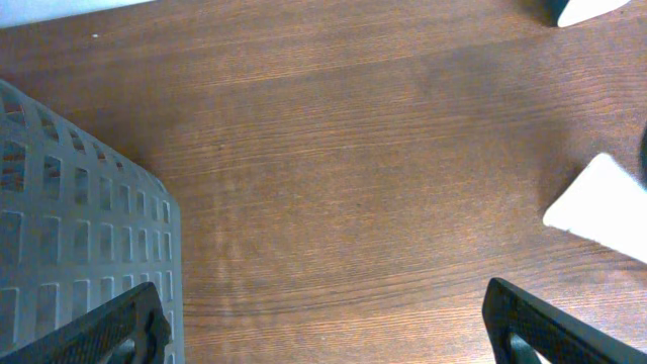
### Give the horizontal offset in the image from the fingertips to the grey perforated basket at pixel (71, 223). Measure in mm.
Left: 154 mm.

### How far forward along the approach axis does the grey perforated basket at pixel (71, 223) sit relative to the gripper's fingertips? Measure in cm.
9.6 cm.

